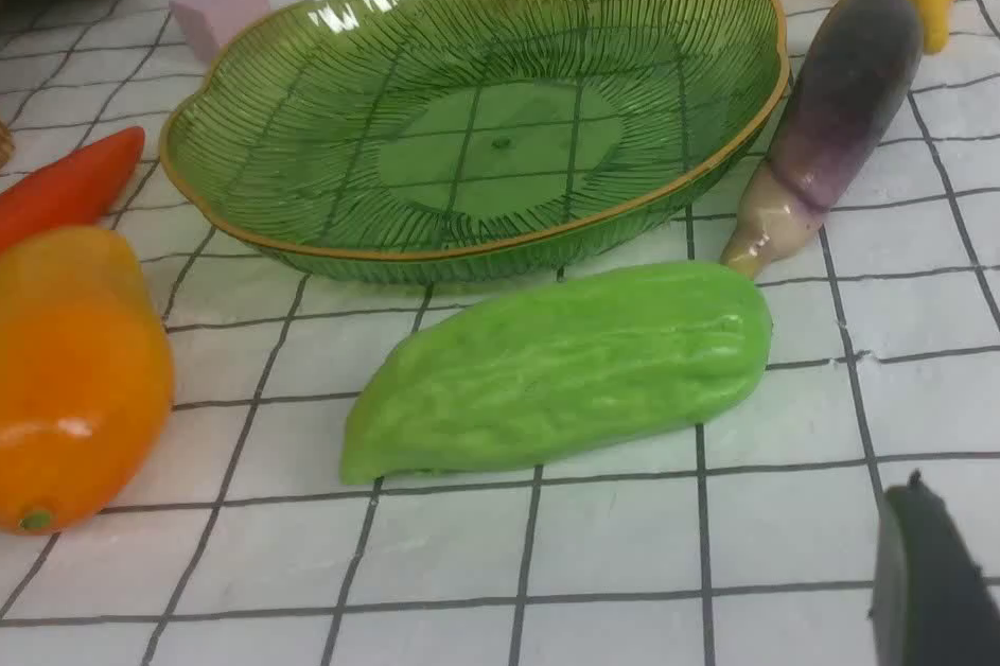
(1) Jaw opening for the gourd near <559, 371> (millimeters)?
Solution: It's about 48 millimeters across.
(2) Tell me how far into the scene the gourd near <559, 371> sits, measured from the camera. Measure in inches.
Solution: That's 10.1 inches.
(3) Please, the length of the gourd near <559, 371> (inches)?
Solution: Looks like 4.8 inches.
